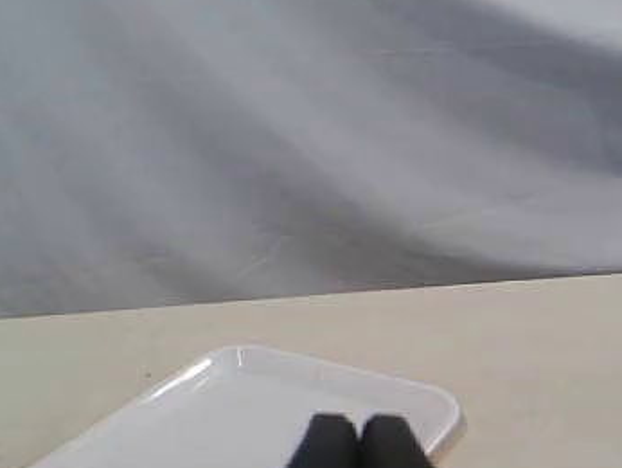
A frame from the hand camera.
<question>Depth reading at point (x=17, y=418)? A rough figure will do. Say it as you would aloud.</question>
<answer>Fifty-eight centimetres</answer>
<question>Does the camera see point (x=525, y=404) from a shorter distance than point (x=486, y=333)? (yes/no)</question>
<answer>Yes</answer>
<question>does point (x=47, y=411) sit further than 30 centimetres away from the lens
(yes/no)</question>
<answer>Yes</answer>
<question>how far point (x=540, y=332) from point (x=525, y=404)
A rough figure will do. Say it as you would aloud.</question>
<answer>Nine centimetres</answer>
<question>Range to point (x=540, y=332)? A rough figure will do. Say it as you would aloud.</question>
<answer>Sixty-one centimetres</answer>
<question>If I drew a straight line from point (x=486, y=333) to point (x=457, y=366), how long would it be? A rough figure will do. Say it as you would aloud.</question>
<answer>Five centimetres</answer>
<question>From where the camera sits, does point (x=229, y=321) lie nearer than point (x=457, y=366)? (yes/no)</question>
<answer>No</answer>
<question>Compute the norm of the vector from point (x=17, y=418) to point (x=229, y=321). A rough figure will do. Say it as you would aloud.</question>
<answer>Seventeen centimetres</answer>
